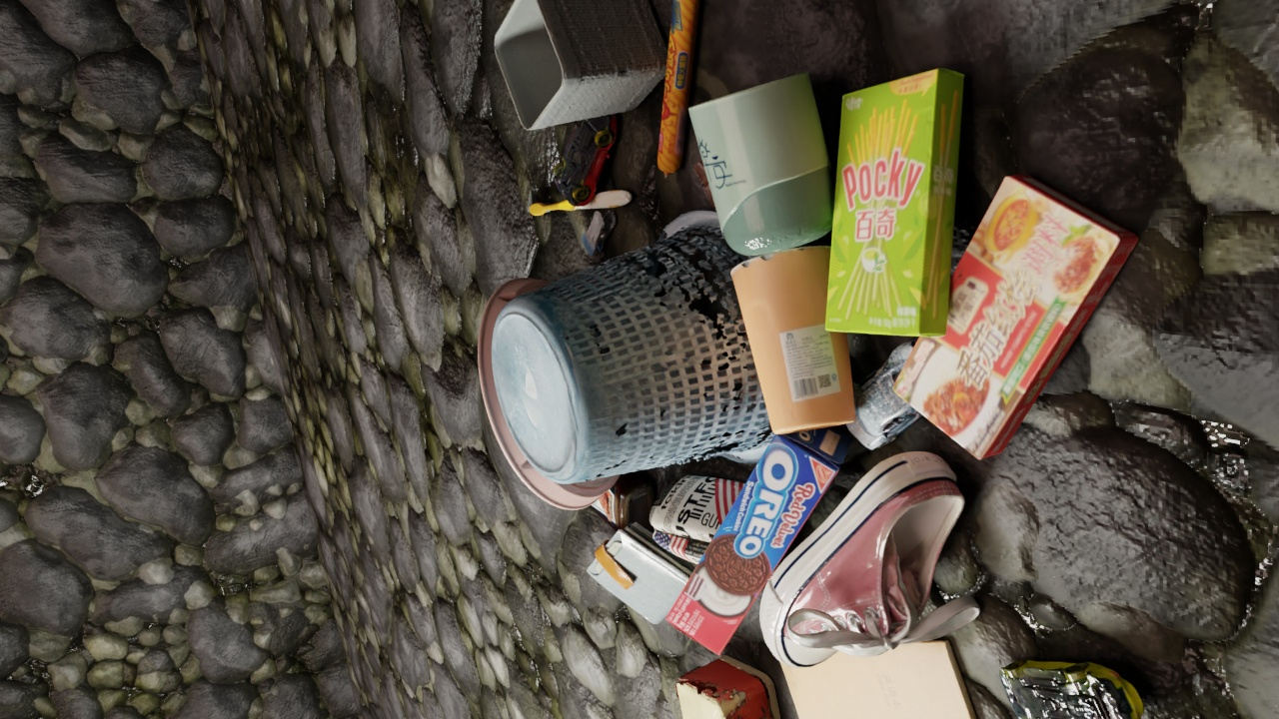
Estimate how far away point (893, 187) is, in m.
0.56
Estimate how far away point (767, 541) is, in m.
0.70
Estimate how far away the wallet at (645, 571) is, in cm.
96.1
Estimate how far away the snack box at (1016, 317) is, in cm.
53.5
